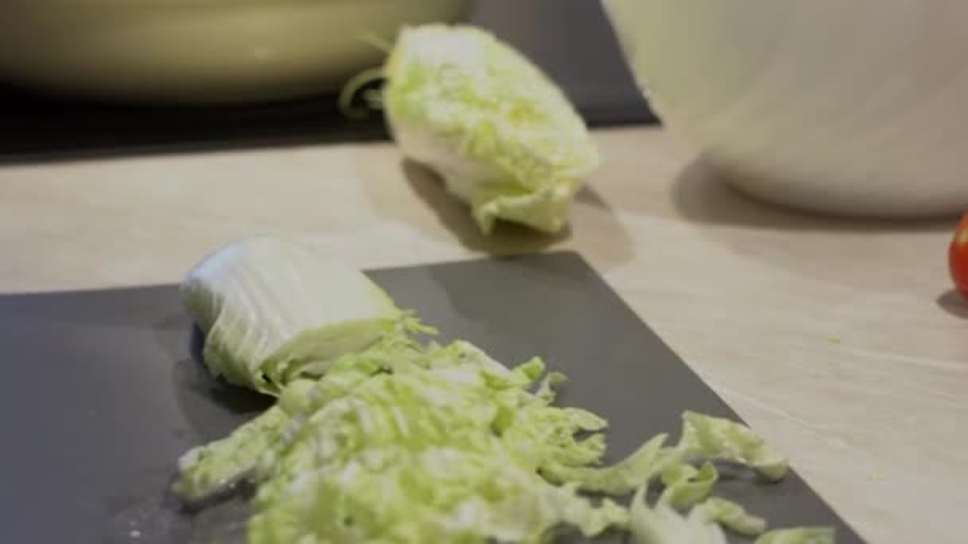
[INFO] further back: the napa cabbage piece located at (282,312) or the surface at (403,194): The surface at (403,194).
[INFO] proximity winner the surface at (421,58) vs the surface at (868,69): The surface at (868,69).
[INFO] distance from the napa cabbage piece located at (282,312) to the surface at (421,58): 34 centimetres.
